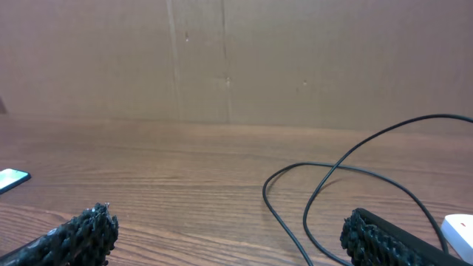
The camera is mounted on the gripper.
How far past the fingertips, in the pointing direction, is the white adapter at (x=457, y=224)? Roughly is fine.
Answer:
Roughly 14 cm.
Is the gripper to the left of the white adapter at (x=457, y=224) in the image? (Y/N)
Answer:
Y.
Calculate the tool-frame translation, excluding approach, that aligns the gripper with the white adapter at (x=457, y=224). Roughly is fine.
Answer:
Right 26 cm; down 15 cm.
